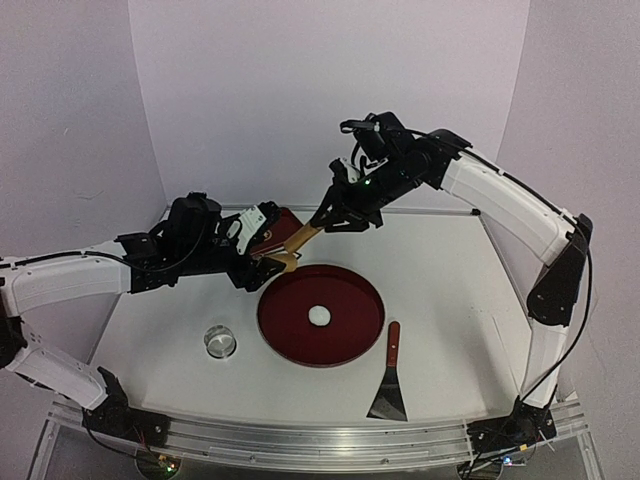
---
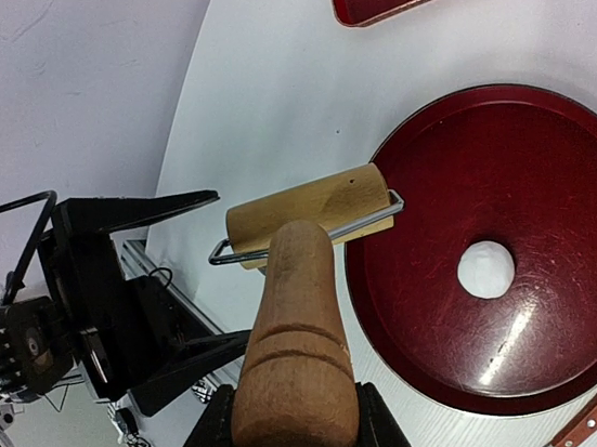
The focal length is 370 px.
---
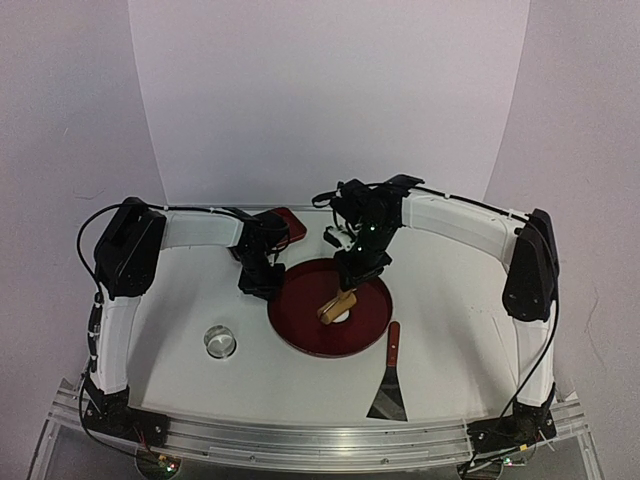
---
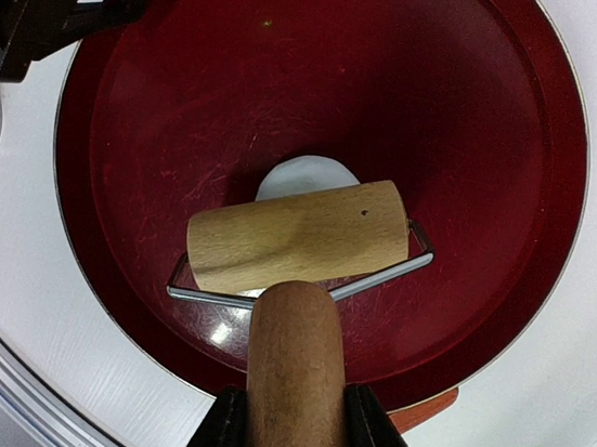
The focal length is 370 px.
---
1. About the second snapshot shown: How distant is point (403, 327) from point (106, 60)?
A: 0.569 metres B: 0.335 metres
A
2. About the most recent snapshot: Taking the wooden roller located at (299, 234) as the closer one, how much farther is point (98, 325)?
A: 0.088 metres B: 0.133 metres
A
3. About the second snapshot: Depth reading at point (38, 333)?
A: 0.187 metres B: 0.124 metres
B
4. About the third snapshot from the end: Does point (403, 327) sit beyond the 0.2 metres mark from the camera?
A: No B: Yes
B
